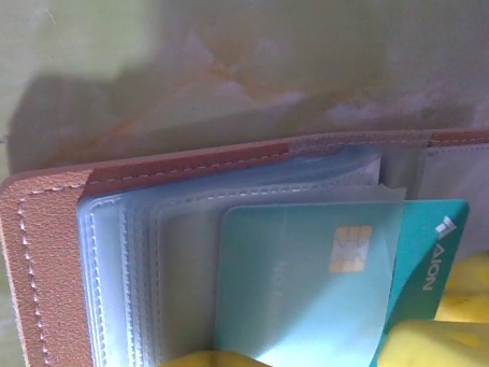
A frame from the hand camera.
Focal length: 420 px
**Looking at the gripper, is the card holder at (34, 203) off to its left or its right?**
left

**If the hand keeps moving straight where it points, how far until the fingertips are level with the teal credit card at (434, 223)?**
approx. 0.5 in

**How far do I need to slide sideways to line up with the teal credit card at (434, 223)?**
right 1.9 in

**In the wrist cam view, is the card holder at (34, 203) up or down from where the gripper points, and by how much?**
up 1.6 in

